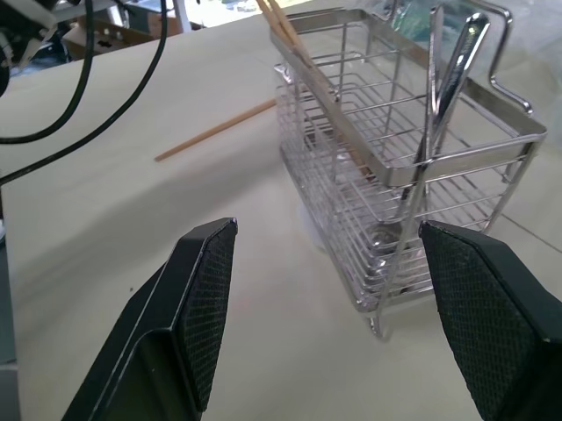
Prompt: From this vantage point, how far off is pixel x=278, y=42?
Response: approx. 26.5 cm

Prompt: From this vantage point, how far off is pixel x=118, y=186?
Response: approx. 36.2 cm

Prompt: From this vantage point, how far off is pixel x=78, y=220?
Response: approx. 33.2 cm

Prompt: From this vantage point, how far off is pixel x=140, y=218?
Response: approx. 32.9 cm

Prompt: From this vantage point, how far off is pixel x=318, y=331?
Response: approx. 24.0 cm

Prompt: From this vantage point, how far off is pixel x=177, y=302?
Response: approx. 6.0 cm

